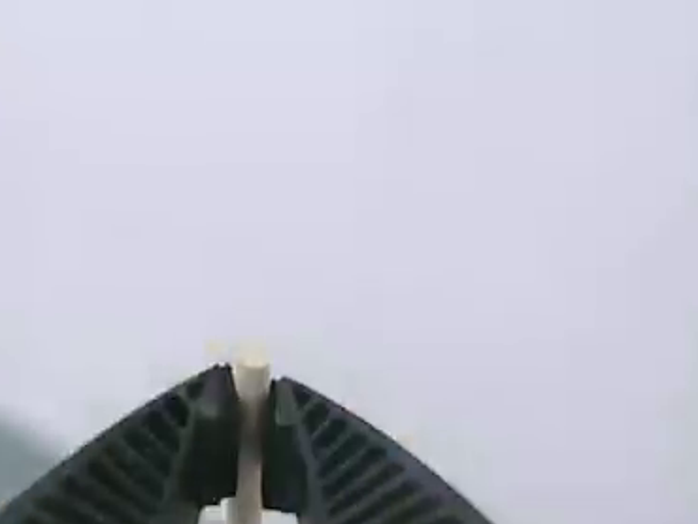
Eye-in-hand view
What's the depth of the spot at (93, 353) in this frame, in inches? Its depth is about 24.0 in.
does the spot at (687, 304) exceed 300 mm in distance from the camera yes
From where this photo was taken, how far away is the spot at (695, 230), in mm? 438 mm.
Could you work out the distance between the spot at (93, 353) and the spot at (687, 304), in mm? Close to 395 mm.
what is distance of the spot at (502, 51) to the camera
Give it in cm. Roughly 43.8 cm from the viewpoint.
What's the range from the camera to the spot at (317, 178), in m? Close to 0.500 m.
